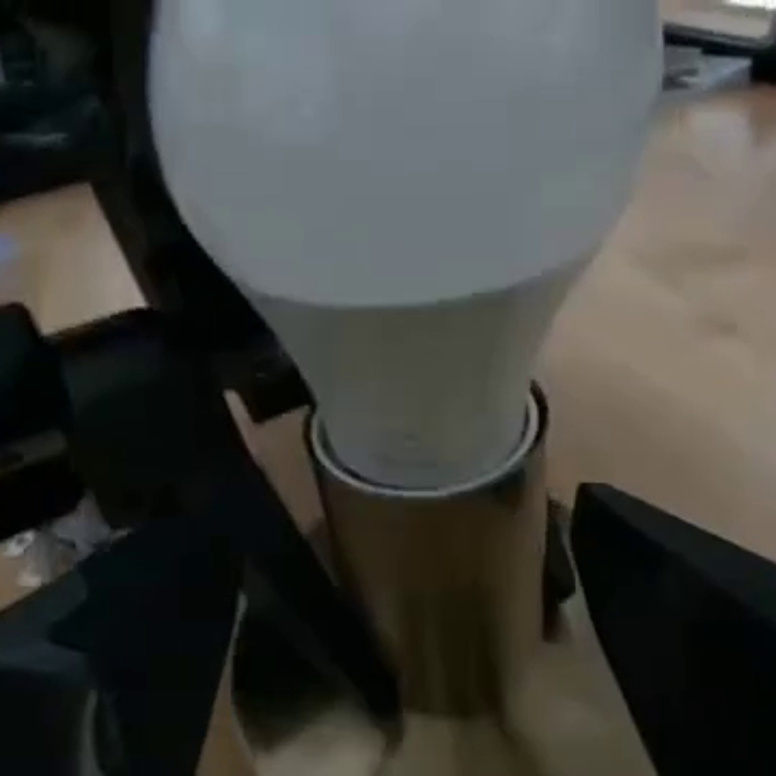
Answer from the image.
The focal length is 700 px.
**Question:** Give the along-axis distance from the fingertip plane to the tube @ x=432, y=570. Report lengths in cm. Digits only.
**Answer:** 0.6

